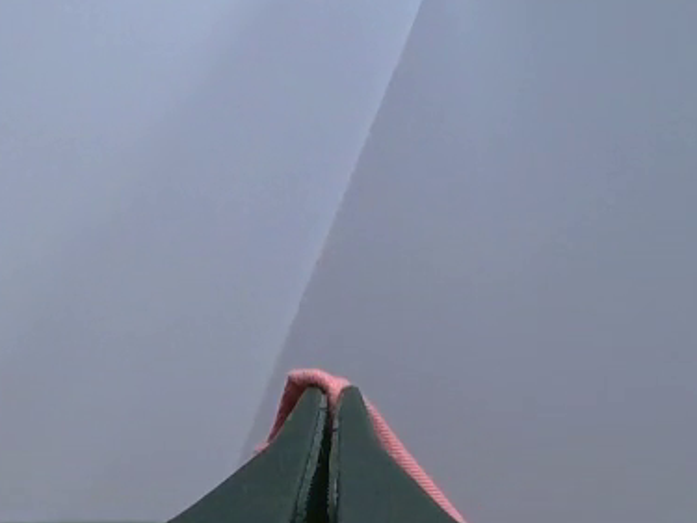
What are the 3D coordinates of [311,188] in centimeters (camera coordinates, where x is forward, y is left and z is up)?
(70.1, 3.5, 6.8)

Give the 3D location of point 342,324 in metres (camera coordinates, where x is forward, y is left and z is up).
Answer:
(0.729, 0.005, -0.064)

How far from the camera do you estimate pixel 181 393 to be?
61.8 centimetres

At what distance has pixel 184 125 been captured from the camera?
1.867 feet

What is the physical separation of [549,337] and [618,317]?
0.193 feet

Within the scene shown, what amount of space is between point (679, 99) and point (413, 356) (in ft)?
1.021

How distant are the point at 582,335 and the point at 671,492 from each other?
0.445ft

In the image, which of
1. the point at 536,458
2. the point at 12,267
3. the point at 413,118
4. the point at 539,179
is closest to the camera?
the point at 12,267

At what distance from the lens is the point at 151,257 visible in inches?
22.09

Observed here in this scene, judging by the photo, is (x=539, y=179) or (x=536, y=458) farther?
(x=539, y=179)

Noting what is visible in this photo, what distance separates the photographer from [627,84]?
1.998 ft

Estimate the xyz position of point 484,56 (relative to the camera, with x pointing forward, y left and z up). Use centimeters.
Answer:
(70.0, -12.9, 19.3)

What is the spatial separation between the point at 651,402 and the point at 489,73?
0.335 metres

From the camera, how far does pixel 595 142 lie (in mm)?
613

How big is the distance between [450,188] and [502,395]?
0.655 feet

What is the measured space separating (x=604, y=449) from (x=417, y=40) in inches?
17.36

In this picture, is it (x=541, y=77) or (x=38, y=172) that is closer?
(x=38, y=172)

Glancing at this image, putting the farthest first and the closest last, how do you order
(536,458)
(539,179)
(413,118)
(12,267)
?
(413,118) > (539,179) > (536,458) > (12,267)

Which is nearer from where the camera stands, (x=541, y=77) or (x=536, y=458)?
(x=536, y=458)

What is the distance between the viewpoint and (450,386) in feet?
2.115

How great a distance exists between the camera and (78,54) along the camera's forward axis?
0.497 metres

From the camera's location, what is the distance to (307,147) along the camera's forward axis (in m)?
0.686

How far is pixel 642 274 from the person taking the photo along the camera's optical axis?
0.564m
